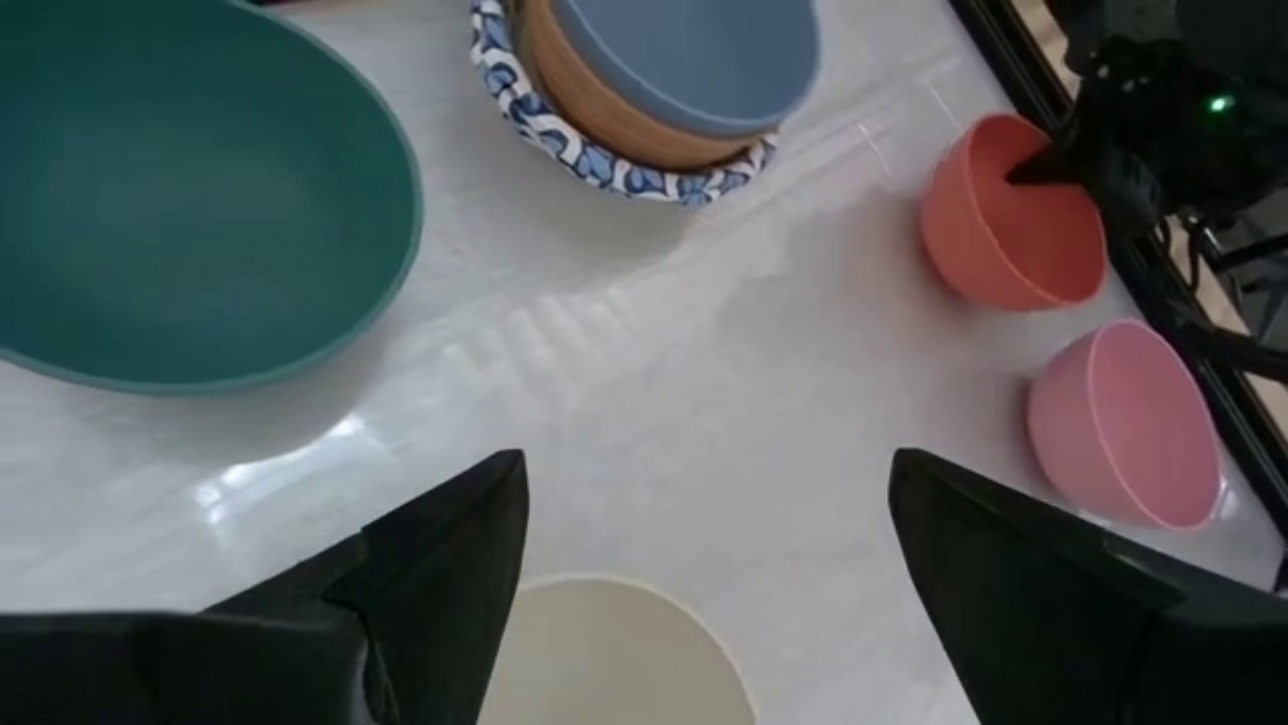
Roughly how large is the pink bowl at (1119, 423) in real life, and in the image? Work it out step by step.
True size ≈ 14.7 cm
Edge pixels: (1077, 342), (1170, 528)
Apparent size = √((1170 - 1077)² + (528 - 342)²) = 208 px
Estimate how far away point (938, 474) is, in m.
0.093
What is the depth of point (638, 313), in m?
0.379
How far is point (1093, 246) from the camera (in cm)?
49.2
